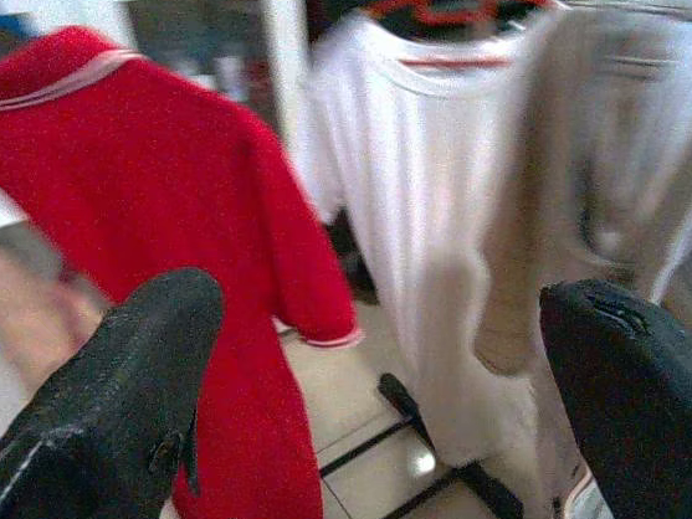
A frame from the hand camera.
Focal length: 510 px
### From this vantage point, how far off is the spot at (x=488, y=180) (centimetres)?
60.4

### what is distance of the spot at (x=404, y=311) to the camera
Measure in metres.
0.747

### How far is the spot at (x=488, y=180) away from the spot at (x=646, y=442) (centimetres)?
56.1

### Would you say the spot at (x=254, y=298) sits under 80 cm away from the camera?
yes

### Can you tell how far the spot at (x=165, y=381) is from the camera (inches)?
2.9

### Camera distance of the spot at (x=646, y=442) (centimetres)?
7.1

